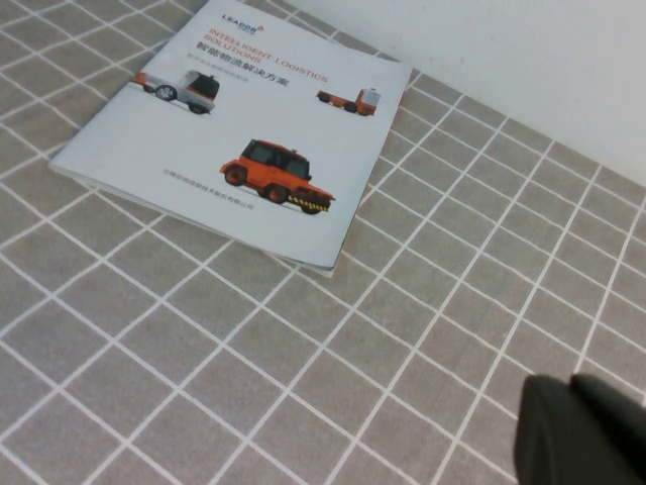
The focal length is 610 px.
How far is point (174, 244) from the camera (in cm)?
41.1
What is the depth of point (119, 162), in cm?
44.6
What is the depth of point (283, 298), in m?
0.401
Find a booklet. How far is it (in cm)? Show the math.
Location: (247, 133)
Opposite edges: (131, 80), (370, 171)
Size in the image = √((370 - 131)² + (171 - 80)²) = 256 px
True size ≈ 21.0 cm
Distance = focal length × true size / size in the image = 610 × 21.0 / 256 = 50.0 cm
